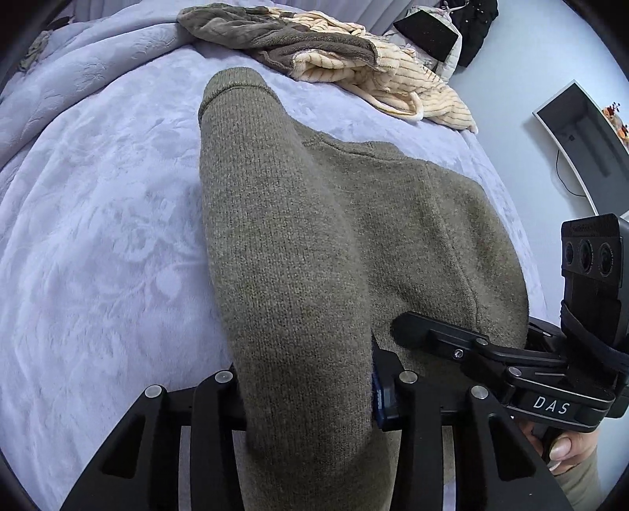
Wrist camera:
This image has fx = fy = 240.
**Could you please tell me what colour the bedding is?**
Pale lavender

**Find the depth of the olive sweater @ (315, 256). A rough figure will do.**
Somewhere near 81 mm.

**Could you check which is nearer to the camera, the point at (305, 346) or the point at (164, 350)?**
The point at (305, 346), it seems.

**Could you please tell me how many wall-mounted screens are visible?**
There is one wall-mounted screen visible.

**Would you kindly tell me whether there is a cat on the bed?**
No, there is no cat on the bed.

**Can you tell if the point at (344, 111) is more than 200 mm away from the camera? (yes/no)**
Yes

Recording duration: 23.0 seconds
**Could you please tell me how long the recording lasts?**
23.0 seconds

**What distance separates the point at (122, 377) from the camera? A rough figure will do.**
Its depth is about 122 mm.

